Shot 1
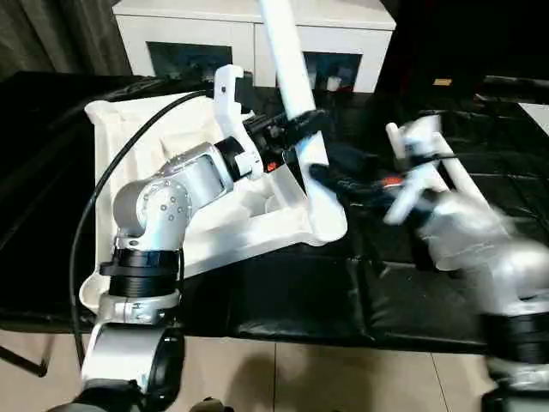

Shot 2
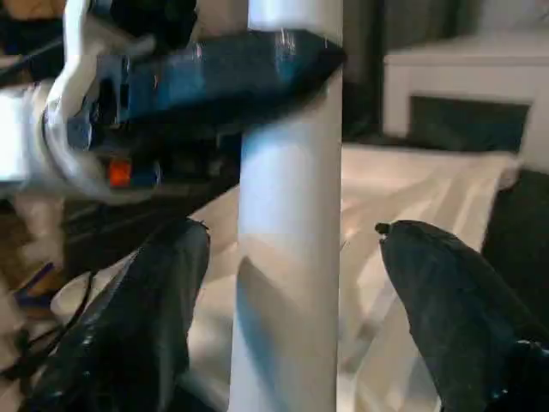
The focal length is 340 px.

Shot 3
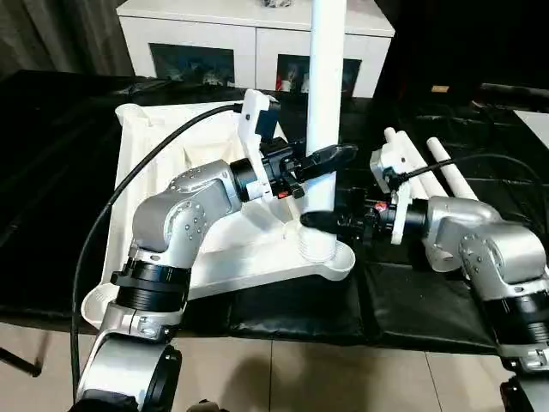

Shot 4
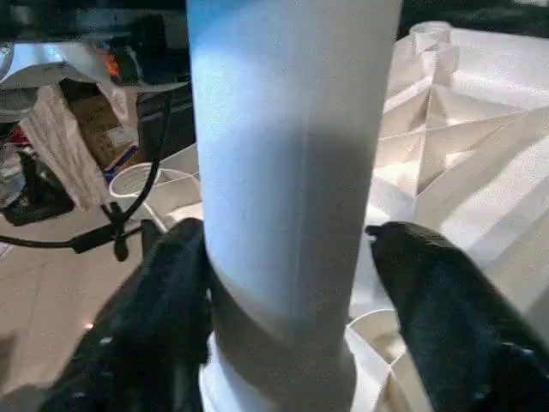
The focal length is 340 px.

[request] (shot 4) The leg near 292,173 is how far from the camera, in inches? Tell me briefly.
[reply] Depth: 2.3 in.
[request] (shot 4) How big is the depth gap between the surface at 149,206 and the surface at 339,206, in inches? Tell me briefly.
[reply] Approximately 11.4 in.
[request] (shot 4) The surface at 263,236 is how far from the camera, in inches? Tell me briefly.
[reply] Depth: 2.6 in.
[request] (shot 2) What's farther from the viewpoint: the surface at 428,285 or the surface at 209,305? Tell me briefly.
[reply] The surface at 209,305.
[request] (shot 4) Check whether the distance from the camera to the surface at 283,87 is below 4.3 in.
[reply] Yes.
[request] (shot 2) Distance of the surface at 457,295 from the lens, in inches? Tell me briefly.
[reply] Roughly 2.8 in from the viewpoint.
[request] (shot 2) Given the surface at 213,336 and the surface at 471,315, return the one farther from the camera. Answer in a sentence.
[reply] The more distant is the surface at 213,336.
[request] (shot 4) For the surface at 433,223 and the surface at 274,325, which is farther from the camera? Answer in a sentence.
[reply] The surface at 433,223 is the more distant one.
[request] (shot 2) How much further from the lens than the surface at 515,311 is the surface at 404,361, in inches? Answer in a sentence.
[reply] That's about 8.1 in.
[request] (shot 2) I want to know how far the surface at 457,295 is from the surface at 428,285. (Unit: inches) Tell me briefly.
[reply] Roughly 0.4 in in a straight line.
